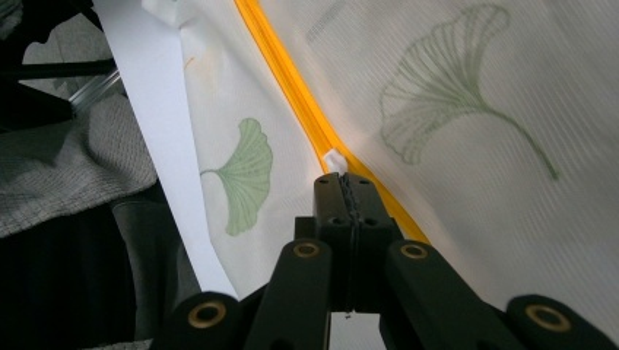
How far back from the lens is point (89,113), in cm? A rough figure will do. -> 41 cm
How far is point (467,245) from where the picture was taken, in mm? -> 143 mm
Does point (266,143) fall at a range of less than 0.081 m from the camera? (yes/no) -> no
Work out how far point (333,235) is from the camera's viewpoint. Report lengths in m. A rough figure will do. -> 0.08 m
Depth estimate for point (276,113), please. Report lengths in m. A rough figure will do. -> 0.19 m
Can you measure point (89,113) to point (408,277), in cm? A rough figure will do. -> 47 cm
